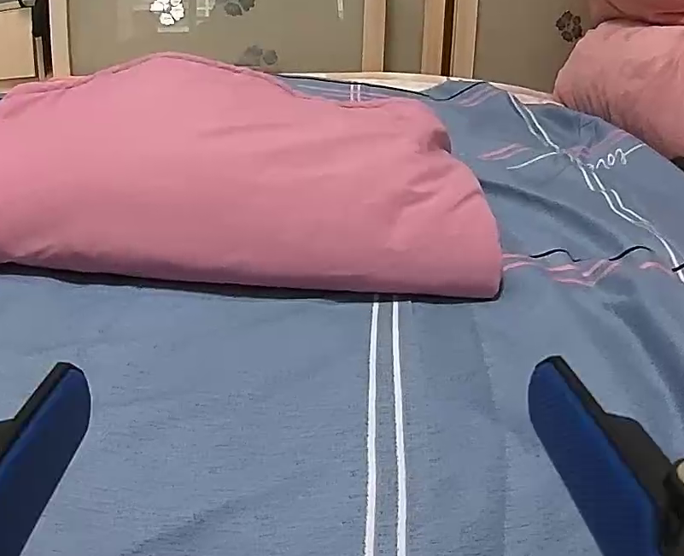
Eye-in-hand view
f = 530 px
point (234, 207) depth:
350 mm
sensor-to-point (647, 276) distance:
346 mm
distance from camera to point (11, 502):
72 mm
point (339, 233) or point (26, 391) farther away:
point (339, 233)
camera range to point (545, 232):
451 mm
